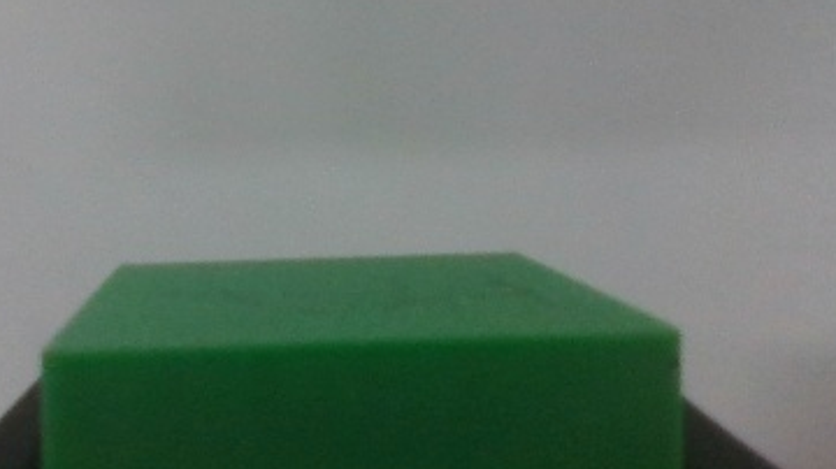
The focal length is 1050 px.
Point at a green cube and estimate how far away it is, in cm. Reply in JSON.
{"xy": [375, 421], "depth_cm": 8.9}
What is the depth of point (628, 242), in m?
0.212
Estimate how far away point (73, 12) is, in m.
0.203
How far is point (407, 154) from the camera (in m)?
0.209
